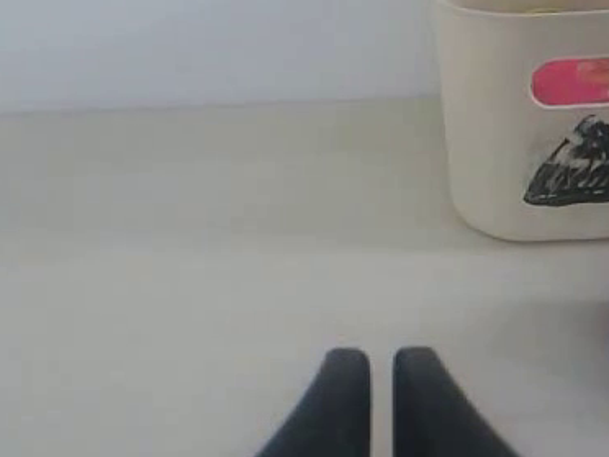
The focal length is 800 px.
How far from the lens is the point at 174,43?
70.1cm

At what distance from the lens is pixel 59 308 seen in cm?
49.0

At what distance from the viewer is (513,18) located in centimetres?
39.3

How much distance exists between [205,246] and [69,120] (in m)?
0.271

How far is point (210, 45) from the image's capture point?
698 mm

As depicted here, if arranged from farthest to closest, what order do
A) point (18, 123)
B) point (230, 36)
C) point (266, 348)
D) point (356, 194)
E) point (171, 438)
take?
point (18, 123) > point (230, 36) > point (356, 194) > point (266, 348) > point (171, 438)

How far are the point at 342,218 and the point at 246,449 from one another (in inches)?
7.90

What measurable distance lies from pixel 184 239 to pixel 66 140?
21.7 cm

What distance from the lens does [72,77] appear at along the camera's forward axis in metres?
0.733

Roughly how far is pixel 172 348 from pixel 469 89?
8.40 inches

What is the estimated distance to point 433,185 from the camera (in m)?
0.556

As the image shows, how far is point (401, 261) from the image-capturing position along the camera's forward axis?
1.589ft

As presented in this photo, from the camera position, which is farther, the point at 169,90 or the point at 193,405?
the point at 169,90

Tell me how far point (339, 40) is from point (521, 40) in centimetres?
30.0

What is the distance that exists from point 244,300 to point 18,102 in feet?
1.277

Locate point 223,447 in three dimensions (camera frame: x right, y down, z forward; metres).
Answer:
(-0.037, 0.100, 0.377)

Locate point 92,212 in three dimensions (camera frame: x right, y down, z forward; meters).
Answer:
(-0.147, -0.012, 0.585)

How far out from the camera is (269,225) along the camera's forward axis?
0.540 m

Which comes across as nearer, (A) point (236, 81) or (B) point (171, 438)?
(B) point (171, 438)

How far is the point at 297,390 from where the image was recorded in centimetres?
40.1

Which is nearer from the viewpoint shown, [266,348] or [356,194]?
[266,348]

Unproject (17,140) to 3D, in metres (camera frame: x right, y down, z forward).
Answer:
(-0.240, -0.075, 0.710)

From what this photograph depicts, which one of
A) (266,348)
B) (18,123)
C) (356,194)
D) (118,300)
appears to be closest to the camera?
(266,348)
